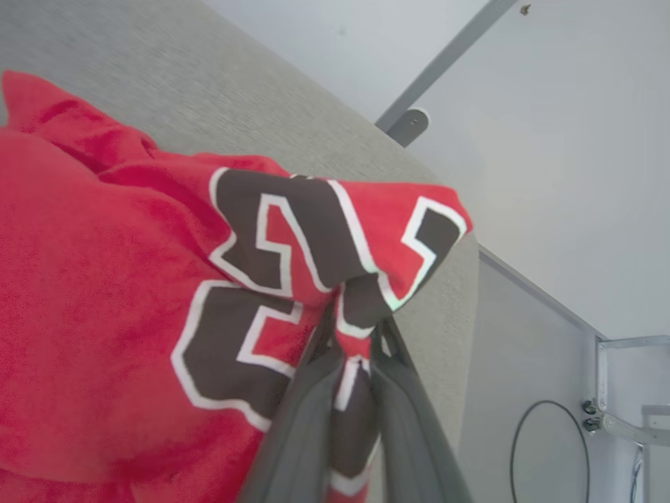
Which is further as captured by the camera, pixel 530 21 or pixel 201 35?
pixel 530 21

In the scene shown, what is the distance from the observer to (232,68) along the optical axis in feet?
0.872

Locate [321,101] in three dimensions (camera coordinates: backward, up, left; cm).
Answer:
(-31.0, 13.6, 1.2)

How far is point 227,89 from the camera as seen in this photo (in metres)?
0.256

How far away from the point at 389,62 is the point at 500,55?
0.590ft

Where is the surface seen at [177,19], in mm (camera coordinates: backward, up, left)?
(-255, 173, 118)

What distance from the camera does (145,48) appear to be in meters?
0.230

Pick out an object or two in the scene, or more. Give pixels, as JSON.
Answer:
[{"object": "garment", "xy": [45, 293]}, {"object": "black cable", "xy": [516, 434]}, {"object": "pale panel", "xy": [519, 390]}]

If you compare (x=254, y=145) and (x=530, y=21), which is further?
(x=530, y=21)

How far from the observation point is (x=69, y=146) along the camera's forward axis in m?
0.149

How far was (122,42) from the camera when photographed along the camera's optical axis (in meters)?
0.222

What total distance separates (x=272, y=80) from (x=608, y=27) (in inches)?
17.52

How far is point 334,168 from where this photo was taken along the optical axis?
0.290m

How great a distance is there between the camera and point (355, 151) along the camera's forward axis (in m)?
0.312

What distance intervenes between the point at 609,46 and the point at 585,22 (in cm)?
5.0

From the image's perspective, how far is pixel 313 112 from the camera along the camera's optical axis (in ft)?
0.979

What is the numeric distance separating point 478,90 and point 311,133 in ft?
1.235

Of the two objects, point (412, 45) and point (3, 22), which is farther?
point (412, 45)
